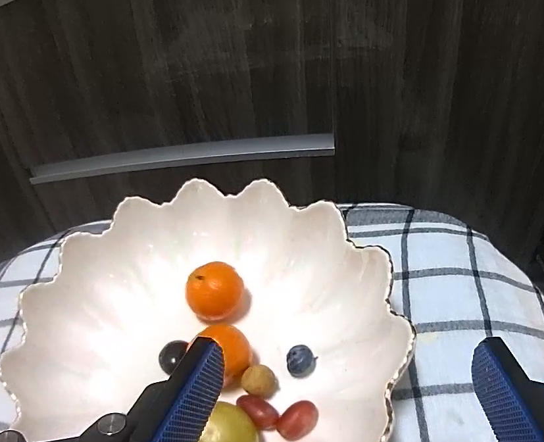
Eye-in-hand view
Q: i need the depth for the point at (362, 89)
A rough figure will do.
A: 55 cm
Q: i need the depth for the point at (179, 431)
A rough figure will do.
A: 8 cm
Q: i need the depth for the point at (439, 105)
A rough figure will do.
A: 55 cm
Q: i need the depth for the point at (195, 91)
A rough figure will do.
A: 57 cm
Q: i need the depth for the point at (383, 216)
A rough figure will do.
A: 37 cm
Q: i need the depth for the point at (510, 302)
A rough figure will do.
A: 28 cm
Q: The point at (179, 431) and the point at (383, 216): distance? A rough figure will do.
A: 32 cm
